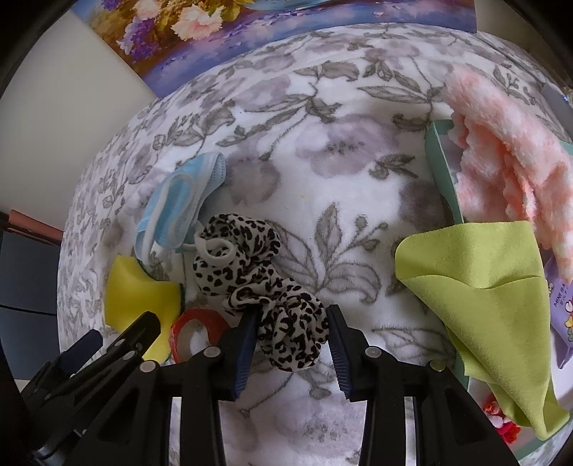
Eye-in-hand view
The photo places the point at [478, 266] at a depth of 2.9 inches.
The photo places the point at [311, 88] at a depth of 6.5 inches.
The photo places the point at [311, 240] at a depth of 5.4 inches.
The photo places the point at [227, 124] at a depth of 7.5 inches.
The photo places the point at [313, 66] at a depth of 6.3 inches.
